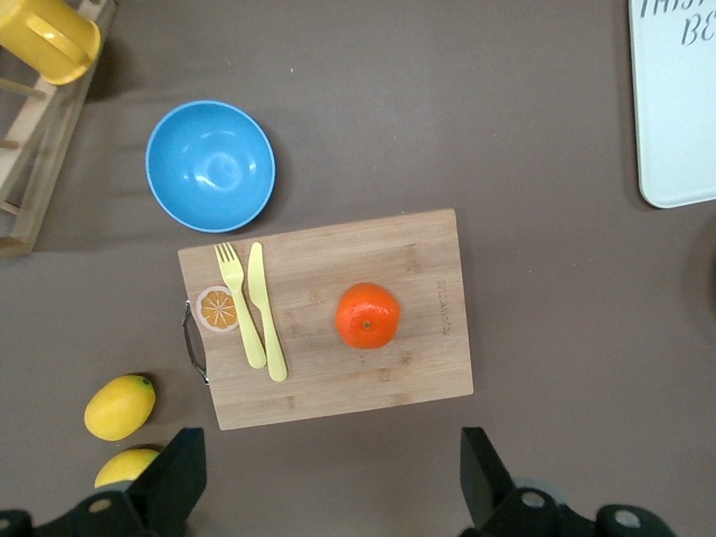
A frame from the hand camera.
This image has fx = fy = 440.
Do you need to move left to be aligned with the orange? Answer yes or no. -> No.
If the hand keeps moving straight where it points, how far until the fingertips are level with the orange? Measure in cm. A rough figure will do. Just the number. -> 30
